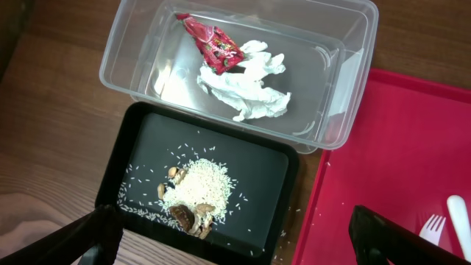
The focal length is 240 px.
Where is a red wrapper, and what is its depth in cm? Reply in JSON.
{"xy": [223, 54], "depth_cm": 36.2}
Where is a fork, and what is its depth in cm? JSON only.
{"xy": [430, 232], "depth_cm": 33.3}
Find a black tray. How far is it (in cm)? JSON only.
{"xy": [157, 129], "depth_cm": 39.2}
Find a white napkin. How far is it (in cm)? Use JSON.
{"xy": [260, 102], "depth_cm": 34.9}
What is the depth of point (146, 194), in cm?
38.3
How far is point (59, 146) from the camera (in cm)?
41.1
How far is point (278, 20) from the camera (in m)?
0.38
